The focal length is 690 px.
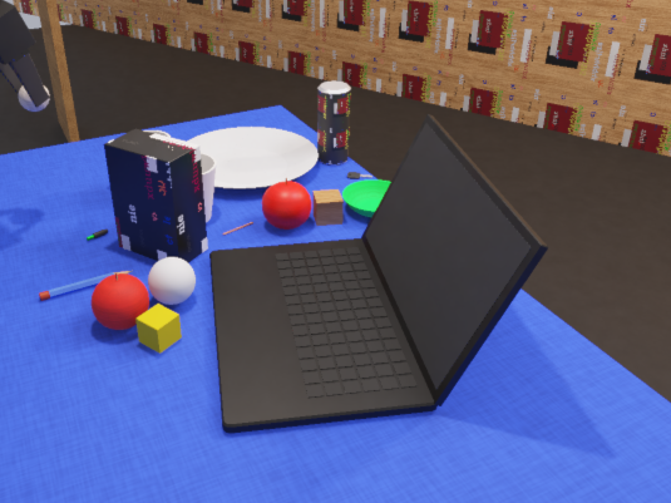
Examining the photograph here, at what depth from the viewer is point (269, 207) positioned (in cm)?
95.6

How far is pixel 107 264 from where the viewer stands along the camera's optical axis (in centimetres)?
90.3

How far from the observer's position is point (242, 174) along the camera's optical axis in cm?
112.5

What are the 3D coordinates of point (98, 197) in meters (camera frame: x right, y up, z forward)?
(-0.372, 0.084, 1.057)

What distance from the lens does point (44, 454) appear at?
0.637 meters

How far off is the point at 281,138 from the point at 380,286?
0.463 metres

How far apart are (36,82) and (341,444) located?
0.585 m

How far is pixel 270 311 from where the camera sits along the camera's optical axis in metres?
0.809

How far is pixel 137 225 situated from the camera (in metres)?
0.897

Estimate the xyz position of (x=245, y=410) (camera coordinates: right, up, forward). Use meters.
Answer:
(-0.088, -0.154, 0.678)

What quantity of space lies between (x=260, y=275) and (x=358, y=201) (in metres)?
0.248

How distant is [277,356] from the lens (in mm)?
744

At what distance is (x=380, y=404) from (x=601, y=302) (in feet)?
5.288

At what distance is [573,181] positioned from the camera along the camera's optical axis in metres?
2.800

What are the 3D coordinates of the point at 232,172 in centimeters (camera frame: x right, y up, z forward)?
(-17.1, 13.1, 113.2)

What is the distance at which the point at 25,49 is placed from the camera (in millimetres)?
792

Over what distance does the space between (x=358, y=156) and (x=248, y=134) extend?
5.769ft

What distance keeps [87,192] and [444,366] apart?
0.657 m
